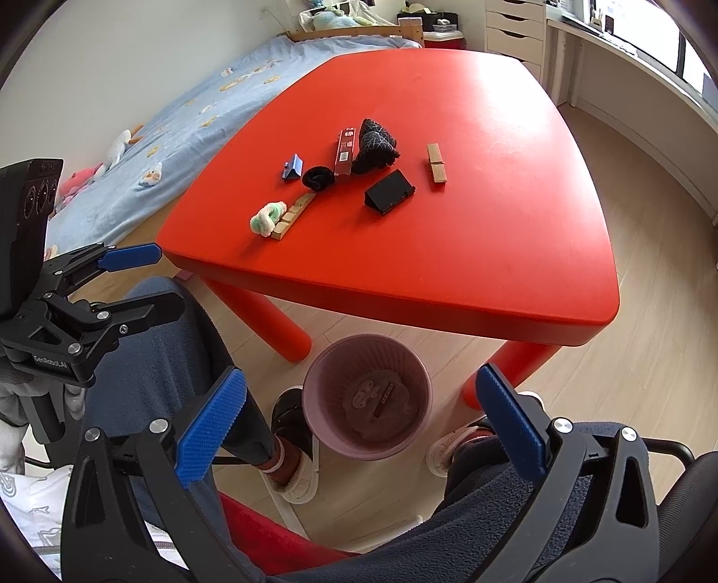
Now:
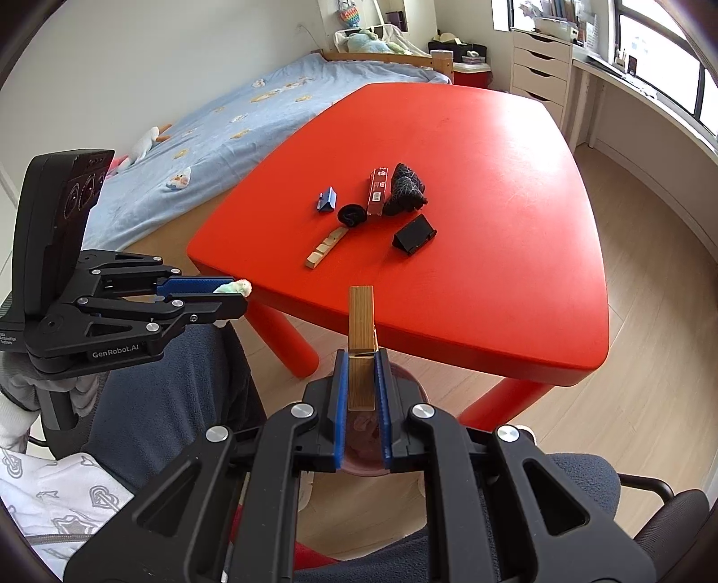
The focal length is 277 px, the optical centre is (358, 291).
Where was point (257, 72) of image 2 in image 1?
[225, 61]
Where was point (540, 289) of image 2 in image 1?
[537, 237]
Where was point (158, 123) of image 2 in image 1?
[129, 126]
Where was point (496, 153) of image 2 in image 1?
[473, 104]
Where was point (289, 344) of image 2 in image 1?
[277, 328]
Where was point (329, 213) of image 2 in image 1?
[295, 181]
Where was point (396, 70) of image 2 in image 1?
[364, 42]
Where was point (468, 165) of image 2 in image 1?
[444, 117]
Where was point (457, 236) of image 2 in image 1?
[436, 187]
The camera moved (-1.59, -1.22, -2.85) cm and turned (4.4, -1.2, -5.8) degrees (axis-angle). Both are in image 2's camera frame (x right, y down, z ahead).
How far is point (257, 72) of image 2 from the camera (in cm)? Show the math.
In image 1: (225, 61)
Lens distortion: too large to triangulate
Depth ~ 128.0 cm
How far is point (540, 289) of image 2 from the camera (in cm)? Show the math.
In image 1: (537, 237)
Lens distortion: too large to triangulate
Depth ~ 21.4 cm
